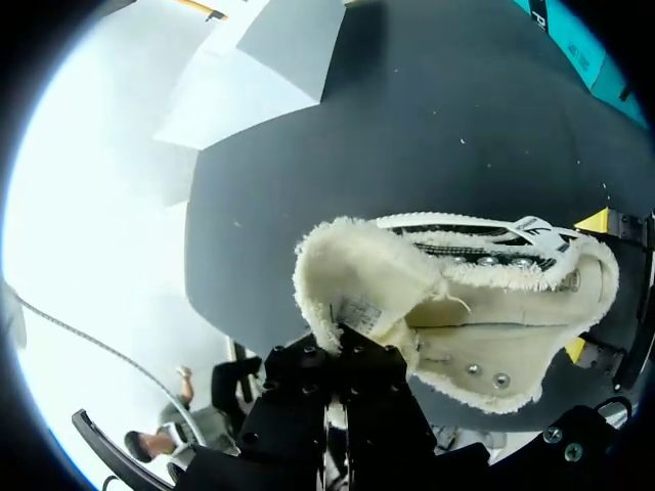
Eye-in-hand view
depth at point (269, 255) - 277mm
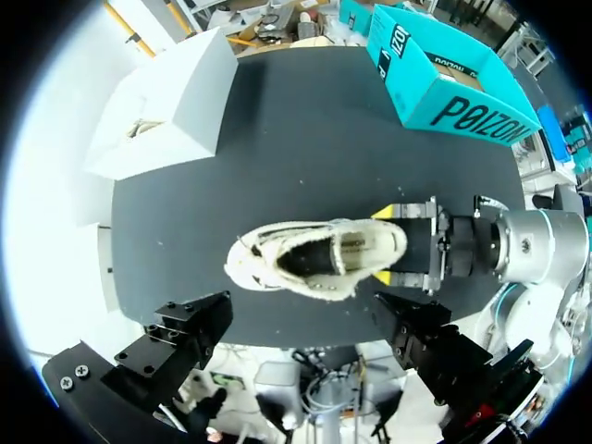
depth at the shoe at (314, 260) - 243mm
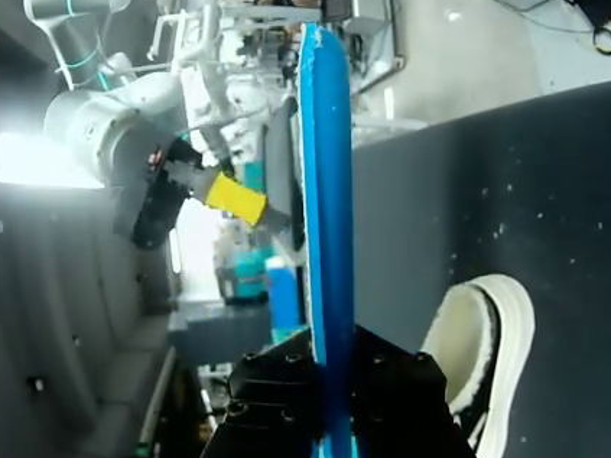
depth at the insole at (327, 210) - 72mm
